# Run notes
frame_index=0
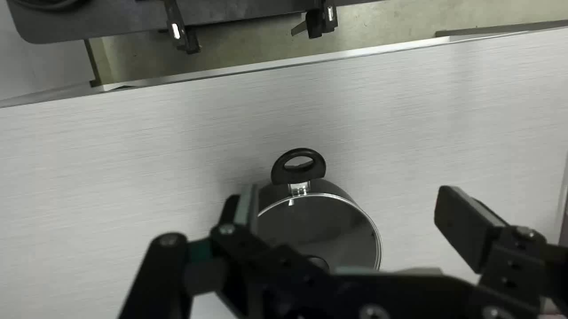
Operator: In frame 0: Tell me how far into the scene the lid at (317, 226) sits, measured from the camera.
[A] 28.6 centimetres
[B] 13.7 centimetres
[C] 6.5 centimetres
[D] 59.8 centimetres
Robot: D
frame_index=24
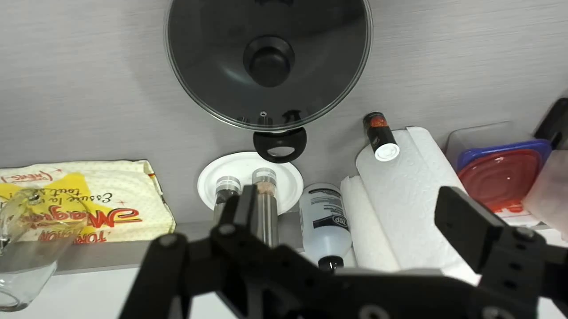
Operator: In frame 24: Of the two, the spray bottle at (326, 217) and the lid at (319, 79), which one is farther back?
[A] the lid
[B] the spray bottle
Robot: B
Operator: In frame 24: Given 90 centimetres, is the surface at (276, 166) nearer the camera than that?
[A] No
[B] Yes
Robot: B
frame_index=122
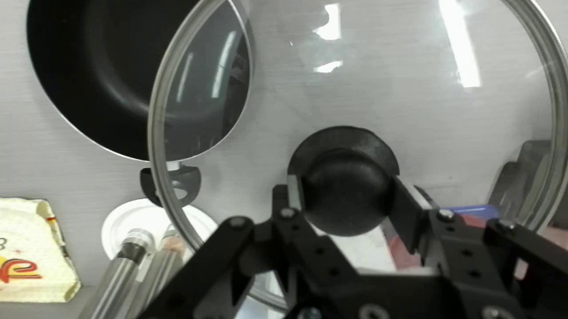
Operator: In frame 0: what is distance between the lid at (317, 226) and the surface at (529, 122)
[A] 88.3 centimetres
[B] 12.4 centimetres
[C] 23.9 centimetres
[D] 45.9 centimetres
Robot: D
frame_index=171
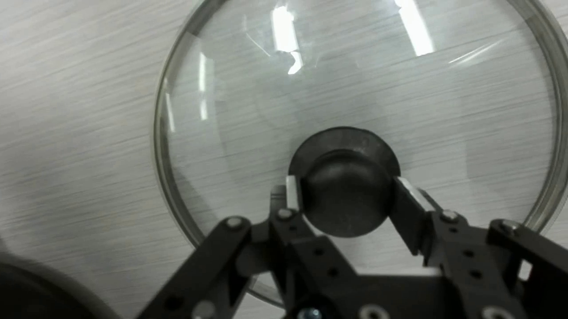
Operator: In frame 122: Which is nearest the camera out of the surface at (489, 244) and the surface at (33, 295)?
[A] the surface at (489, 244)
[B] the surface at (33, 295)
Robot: A
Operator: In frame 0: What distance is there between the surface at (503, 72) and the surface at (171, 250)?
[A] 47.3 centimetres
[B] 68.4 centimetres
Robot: B
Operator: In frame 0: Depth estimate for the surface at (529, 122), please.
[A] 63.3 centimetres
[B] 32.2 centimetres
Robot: A
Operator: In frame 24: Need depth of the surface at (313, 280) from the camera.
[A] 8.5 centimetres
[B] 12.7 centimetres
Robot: A
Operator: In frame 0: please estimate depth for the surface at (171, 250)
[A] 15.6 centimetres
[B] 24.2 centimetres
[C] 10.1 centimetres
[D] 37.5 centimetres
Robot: C
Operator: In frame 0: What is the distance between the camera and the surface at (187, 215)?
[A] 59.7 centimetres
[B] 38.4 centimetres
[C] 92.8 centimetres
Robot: A
